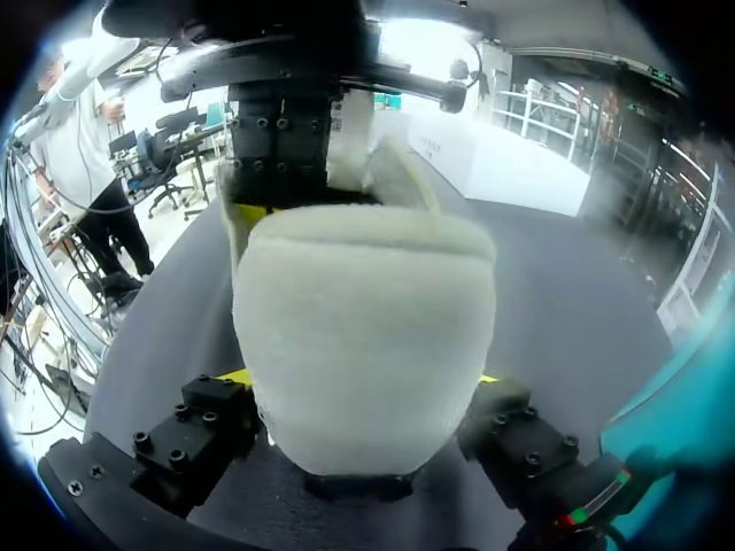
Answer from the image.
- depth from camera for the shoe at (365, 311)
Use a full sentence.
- From the viewpoint of this photo, the shoe at (365, 311) is 5.1 cm away.
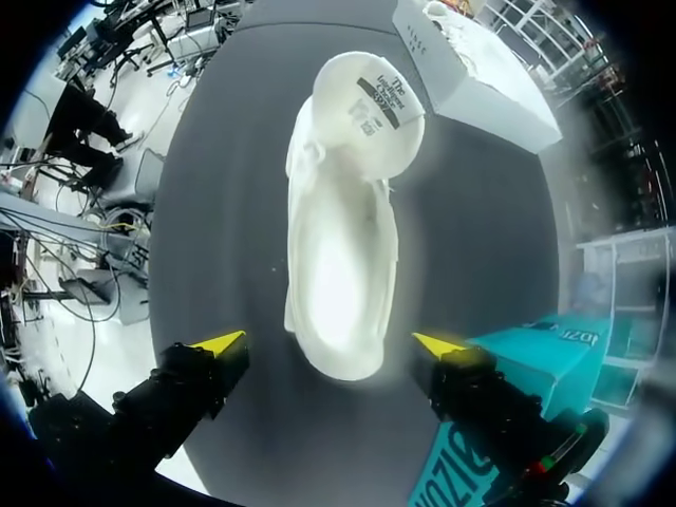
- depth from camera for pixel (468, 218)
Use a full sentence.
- From the viewpoint of this photo, pixel (468, 218) is 25.6 cm away.
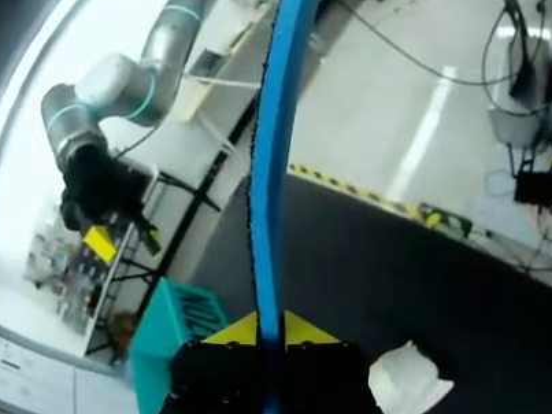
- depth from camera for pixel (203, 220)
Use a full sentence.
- From the viewpoint of this photo, pixel (203, 220) is 310.8 cm away.
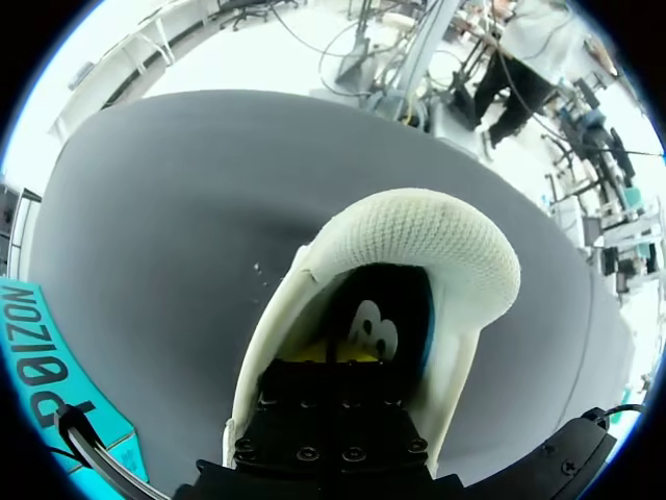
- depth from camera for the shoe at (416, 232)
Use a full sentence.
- From the viewpoint of this photo, the shoe at (416, 232) is 5.6 cm away.
